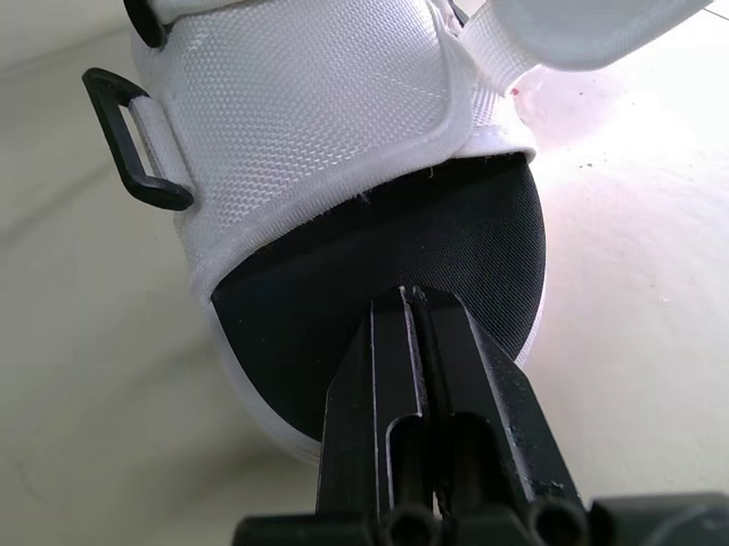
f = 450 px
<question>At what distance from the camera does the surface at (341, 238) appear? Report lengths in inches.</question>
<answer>4.2 inches</answer>
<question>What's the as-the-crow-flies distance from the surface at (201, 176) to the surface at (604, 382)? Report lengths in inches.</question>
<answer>4.5 inches</answer>
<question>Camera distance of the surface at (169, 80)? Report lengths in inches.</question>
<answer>4.2 inches</answer>
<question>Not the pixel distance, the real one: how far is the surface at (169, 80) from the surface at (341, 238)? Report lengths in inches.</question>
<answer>2.2 inches</answer>
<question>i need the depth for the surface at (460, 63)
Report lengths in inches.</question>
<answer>4.0 inches</answer>
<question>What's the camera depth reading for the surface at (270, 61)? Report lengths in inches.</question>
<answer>4.0 inches</answer>
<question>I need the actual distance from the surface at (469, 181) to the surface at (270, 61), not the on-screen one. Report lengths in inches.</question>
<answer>2.2 inches</answer>
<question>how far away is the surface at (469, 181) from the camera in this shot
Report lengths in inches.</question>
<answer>4.5 inches</answer>
